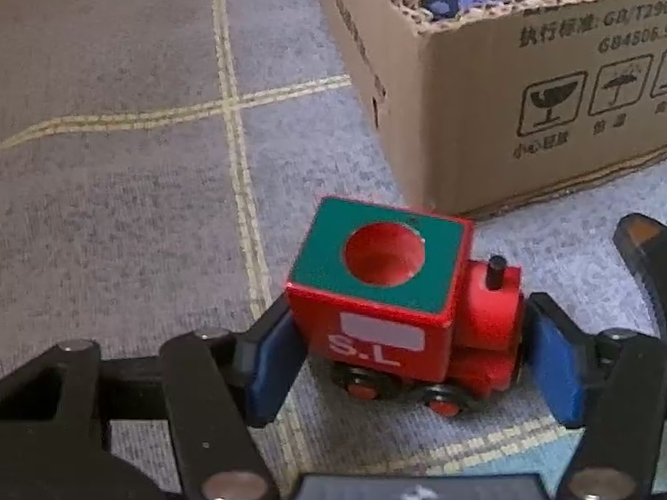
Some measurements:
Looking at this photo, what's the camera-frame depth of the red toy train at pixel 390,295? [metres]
The red toy train at pixel 390,295 is at a depth of 0.115 m.

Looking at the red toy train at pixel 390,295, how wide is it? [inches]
The estimated width of the red toy train at pixel 390,295 is 1.9 in.

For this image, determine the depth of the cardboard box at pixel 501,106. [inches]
In this image, the depth of the cardboard box at pixel 501,106 is roughly 6.3 in.

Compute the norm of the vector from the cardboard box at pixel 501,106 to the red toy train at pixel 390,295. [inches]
The distance from the cardboard box at pixel 501,106 to the red toy train at pixel 390,295 is 2.6 in.

